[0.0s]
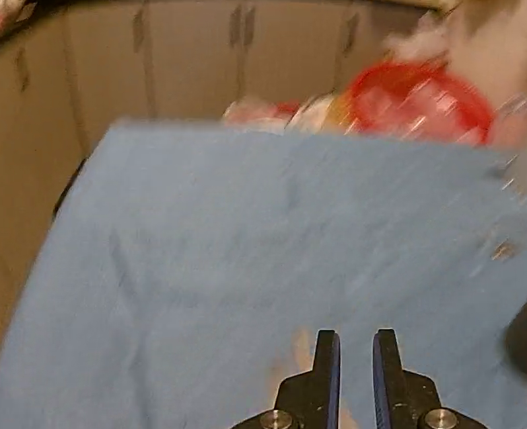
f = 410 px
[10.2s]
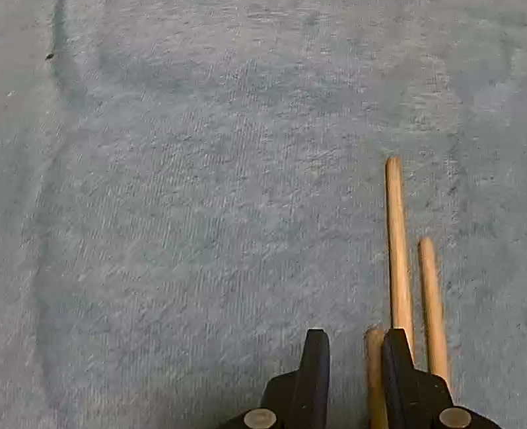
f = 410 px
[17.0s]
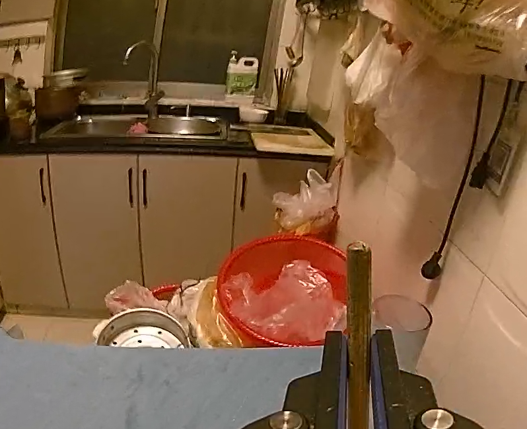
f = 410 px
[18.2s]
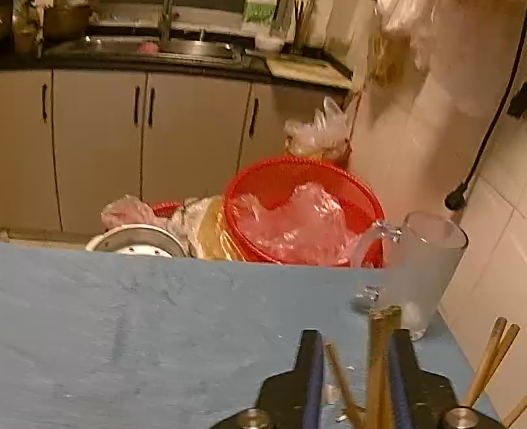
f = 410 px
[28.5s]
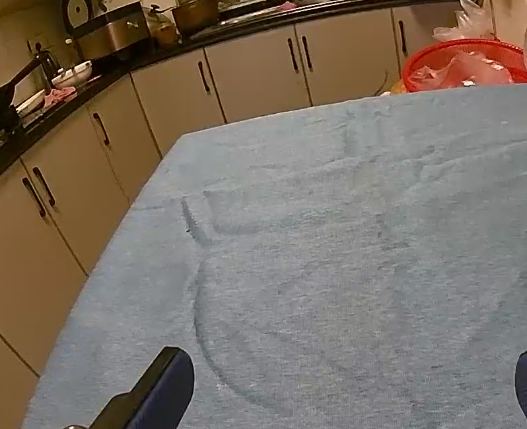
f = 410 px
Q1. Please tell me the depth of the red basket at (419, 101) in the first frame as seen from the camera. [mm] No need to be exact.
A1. 748 millimetres

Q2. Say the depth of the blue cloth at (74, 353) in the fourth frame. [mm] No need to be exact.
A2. 386 millimetres

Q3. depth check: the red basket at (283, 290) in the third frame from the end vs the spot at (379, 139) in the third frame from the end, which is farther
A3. the spot at (379, 139) in the third frame from the end

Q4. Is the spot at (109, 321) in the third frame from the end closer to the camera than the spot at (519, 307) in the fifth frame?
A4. no

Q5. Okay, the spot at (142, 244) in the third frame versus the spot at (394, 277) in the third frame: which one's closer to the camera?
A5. the spot at (394, 277) in the third frame

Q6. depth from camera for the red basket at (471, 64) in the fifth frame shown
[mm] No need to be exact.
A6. 672 millimetres

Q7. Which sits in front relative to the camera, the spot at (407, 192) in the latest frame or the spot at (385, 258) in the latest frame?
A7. the spot at (385, 258) in the latest frame

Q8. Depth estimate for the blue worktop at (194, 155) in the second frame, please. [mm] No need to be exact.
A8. 155 millimetres

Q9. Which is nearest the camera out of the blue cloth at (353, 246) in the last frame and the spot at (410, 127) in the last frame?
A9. the blue cloth at (353, 246) in the last frame

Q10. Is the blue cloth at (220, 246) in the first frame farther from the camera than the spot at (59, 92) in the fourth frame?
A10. no

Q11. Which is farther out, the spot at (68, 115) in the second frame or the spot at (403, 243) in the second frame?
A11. the spot at (68, 115) in the second frame

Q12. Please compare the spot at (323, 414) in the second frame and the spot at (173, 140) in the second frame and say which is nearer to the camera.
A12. the spot at (323, 414) in the second frame

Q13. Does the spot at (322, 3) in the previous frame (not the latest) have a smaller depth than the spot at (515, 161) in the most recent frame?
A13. no

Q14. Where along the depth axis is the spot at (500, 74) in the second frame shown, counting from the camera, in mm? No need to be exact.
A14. 182 millimetres

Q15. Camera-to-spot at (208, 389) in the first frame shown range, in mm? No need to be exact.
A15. 294 millimetres

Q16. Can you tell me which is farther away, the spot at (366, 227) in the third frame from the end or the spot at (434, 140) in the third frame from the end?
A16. the spot at (366, 227) in the third frame from the end

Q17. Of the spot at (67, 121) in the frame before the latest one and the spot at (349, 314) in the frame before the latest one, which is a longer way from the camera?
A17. the spot at (67, 121) in the frame before the latest one

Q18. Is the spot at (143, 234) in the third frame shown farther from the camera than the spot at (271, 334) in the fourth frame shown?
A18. yes

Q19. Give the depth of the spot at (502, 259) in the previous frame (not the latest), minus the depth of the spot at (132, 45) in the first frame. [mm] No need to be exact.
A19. -873 millimetres

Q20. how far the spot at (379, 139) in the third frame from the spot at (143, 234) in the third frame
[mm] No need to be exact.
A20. 959 millimetres

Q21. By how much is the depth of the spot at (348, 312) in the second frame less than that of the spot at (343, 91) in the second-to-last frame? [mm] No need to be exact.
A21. 1206 millimetres

